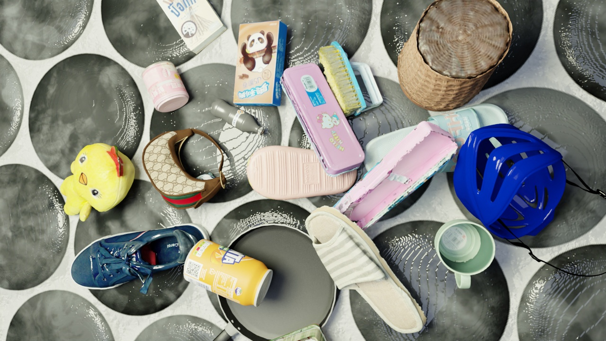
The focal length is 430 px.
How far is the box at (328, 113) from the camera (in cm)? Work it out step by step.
Edge pixels: (294, 66), (349, 171)
Physical span across the line of sight ≈ 20.7 cm
Apparent span = sqrt((349 - 294)^2 + (171 - 66)^2) = 119 px
Depth = focal length * physical span / apparent span = 430 * 20.7 / 119 = 74.8 cm
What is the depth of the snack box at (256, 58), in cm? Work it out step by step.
Edge pixels: (263, 21), (257, 105)
Physical span across the line of sight ≈ 15.5 cm
Apparent span = sqrt((263 - 257)^2 + (105 - 21)^2) = 84 px
Depth = focal length * physical span / apparent span = 430 * 15.5 / 84 = 79.3 cm
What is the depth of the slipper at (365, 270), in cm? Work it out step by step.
Edge pixels: (315, 209), (405, 333)
Physical span across the line of sight ≈ 25.6 cm
Apparent span = sqrt((405 - 315)^2 + (333 - 209)^2) = 153 px
Depth = focal length * physical span / apparent span = 430 * 25.6 / 153 = 71.9 cm
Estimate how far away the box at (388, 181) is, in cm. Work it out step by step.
Edge pixels: (350, 220), (446, 130)
Physical span across the line of sight ≈ 20.9 cm
Apparent span = sqrt((446 - 350)^2 + (220 - 130)^2) = 132 px
Depth = focal length * physical span / apparent span = 430 * 20.9 / 132 = 68.1 cm
